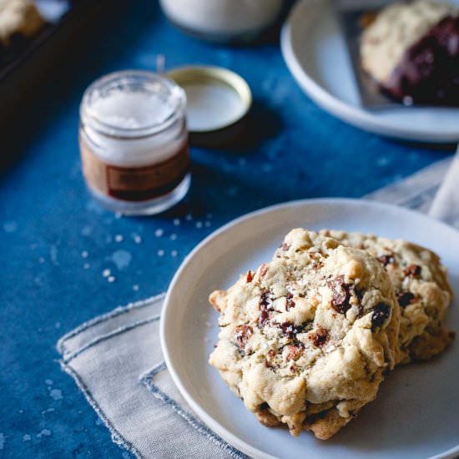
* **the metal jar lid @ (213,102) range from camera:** 618 millimeters
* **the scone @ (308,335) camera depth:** 448 millimeters
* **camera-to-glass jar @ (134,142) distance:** 538 millimeters
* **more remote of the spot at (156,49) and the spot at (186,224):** The spot at (156,49)
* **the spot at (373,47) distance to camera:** 640 millimeters
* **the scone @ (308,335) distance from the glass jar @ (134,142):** 149 millimeters
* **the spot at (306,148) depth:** 610 millimeters
